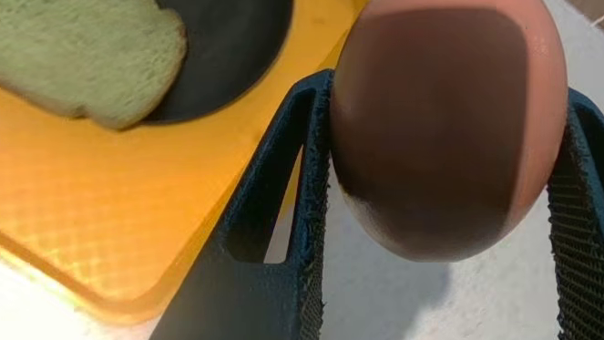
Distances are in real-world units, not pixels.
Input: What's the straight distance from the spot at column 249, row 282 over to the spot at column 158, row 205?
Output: 33.7 centimeters
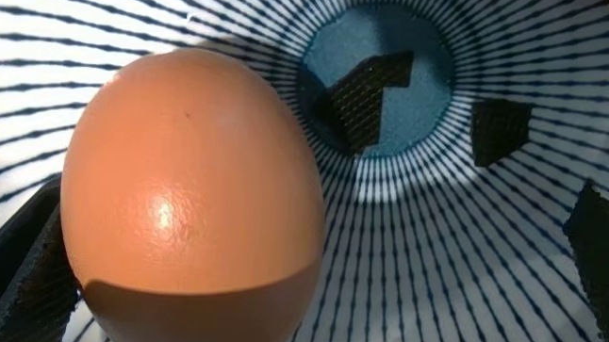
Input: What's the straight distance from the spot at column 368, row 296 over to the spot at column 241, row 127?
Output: 6.9 centimeters
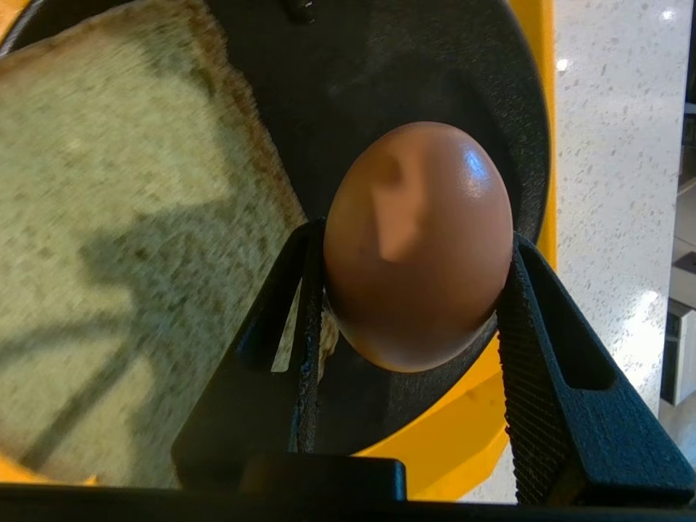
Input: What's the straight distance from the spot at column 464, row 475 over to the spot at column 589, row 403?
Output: 21.7 centimeters
